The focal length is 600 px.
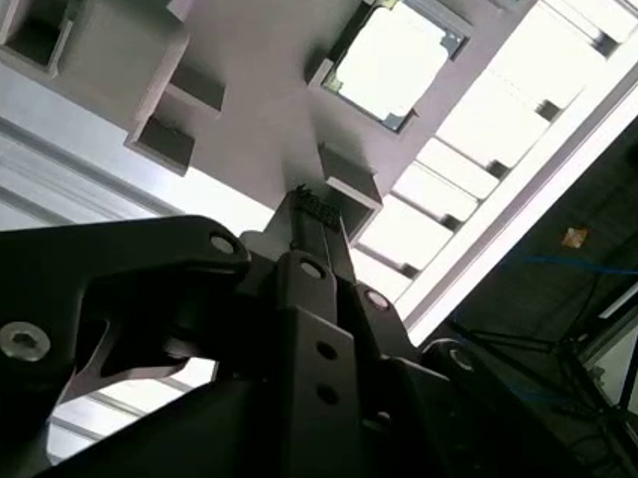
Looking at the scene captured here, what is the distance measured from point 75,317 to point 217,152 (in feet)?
0.816

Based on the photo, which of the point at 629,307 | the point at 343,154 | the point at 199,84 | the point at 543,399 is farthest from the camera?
the point at 543,399

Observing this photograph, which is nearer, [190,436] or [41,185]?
[190,436]

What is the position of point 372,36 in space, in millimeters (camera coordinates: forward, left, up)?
(287, -24, 94)

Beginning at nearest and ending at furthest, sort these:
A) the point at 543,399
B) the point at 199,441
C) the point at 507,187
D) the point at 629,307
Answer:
1. the point at 199,441
2. the point at 507,187
3. the point at 629,307
4. the point at 543,399

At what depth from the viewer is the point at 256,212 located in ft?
1.138

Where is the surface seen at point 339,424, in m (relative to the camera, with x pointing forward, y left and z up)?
(0.081, -0.003, -0.025)

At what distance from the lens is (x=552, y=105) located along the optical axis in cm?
33.6

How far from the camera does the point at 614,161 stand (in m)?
1.259

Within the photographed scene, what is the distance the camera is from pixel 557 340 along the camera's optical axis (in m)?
1.480

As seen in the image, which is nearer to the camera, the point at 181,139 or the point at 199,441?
the point at 199,441

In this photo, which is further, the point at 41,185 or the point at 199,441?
the point at 41,185

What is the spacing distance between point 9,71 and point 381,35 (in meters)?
0.187

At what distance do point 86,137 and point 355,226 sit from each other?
0.500 ft

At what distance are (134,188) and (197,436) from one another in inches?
10.99

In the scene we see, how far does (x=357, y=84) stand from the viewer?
29.7cm

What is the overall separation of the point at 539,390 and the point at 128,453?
1658mm

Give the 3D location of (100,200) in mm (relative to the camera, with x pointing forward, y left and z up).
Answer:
(334, 126, 22)

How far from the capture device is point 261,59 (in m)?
0.299

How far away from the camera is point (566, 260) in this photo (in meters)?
1.365

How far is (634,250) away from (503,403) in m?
1.410

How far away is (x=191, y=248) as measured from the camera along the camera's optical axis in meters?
0.110

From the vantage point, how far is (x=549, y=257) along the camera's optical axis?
135.7 centimetres
